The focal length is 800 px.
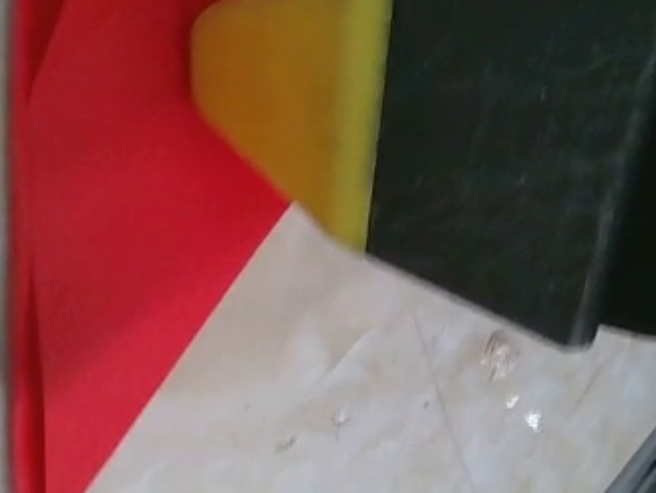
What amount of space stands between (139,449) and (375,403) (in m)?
0.063

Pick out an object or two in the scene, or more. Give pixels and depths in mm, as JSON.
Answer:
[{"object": "table", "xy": [465, 409], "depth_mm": 209}]

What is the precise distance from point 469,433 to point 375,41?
0.146 m

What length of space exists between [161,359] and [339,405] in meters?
0.051

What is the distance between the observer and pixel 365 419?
0.177m

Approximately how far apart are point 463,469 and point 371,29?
0.154 m

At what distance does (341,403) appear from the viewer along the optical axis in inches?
6.68

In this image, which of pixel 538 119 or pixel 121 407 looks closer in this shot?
pixel 538 119

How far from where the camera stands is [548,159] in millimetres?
95

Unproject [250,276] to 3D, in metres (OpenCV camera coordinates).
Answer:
(-0.014, 0.006, 0.143)

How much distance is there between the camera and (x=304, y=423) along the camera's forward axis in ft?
0.531

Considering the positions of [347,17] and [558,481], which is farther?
[558,481]

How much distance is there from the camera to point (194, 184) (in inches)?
5.07

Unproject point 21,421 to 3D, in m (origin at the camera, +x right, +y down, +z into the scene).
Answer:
(-0.045, 0.026, 0.114)

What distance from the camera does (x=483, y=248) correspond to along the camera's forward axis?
101 millimetres

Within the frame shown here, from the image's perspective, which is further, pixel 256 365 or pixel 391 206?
pixel 256 365

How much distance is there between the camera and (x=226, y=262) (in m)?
0.137

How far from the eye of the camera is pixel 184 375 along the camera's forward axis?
0.445 feet
